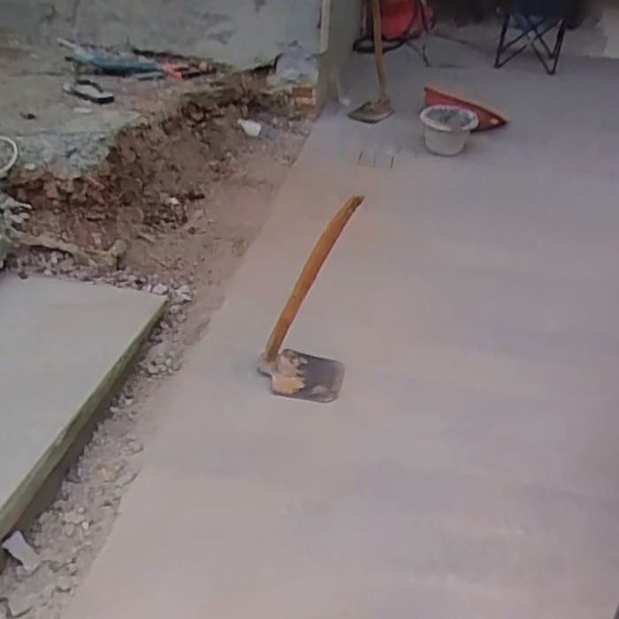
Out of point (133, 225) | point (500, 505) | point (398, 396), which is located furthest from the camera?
point (133, 225)

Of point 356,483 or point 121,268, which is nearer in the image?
point 356,483

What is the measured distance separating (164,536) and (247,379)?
0.530m

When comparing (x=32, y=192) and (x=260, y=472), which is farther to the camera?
(x=32, y=192)

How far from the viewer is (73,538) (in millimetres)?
1465

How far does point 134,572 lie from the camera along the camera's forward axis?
1.395 m

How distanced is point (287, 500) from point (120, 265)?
3.574 ft

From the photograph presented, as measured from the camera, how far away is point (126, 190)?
2359mm

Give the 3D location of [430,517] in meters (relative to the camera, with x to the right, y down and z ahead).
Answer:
(0.290, 0.501, 1.511)

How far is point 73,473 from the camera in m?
1.605

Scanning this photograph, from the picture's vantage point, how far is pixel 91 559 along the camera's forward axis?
143.2 cm

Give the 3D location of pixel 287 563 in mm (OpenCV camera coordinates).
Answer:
(-50, 584, 1443)

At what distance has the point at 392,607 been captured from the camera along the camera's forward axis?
135.8cm

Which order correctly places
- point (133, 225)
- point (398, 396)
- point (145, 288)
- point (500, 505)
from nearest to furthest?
point (500, 505), point (398, 396), point (145, 288), point (133, 225)

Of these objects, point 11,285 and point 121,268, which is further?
point 121,268

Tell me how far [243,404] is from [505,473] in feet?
2.407

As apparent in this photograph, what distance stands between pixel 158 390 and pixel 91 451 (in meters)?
0.266

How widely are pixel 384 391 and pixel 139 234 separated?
1.128 m

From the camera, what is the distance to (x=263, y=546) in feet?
4.863

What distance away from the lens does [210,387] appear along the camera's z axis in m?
1.821

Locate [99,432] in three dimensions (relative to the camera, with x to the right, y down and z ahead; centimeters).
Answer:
(-56.1, 33.0, 167.8)

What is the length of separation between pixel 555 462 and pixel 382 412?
1.563ft

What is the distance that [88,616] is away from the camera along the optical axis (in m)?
1.317
